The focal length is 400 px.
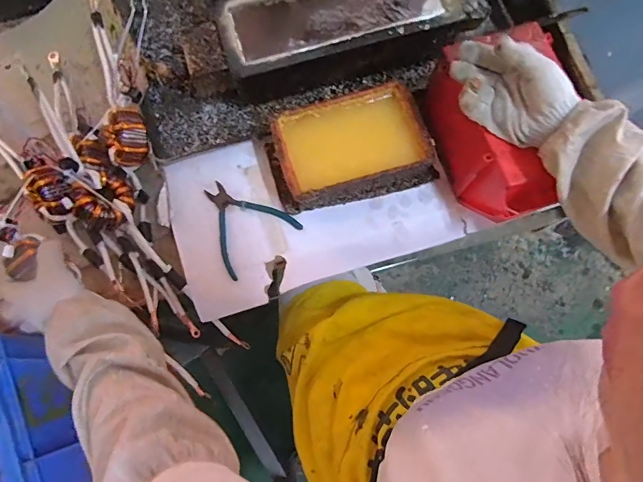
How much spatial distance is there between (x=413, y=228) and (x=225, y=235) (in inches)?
10.83

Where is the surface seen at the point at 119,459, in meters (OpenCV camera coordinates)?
(-0.154, 0.166, 0.290)

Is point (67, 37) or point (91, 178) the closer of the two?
point (91, 178)

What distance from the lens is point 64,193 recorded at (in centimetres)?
53.6

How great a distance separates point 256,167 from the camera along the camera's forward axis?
615 mm

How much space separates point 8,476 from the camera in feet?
1.247

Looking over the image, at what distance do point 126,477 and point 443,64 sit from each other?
58.3cm

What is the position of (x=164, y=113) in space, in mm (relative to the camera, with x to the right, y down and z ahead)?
(-250, -202, 631)

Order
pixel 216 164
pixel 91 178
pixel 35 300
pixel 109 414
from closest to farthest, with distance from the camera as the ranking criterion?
pixel 109 414 < pixel 35 300 < pixel 91 178 < pixel 216 164

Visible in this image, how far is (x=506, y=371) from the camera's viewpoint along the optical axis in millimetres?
308

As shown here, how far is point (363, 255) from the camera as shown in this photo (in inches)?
22.43

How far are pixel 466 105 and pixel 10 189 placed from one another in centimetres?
66.9

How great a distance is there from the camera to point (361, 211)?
59.4 cm

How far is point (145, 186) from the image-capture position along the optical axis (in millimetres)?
618

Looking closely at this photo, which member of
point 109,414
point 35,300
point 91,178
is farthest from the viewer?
point 91,178

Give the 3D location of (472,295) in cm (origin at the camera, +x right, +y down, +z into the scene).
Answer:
(50.7, 18.6, 138.2)

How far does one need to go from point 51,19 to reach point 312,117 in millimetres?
503

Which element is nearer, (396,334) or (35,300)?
(35,300)

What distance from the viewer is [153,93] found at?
637mm

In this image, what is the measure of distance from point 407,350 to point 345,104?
0.358m

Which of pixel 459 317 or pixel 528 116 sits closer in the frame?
pixel 528 116

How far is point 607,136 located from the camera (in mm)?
438

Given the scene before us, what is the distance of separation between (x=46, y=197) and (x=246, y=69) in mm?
332
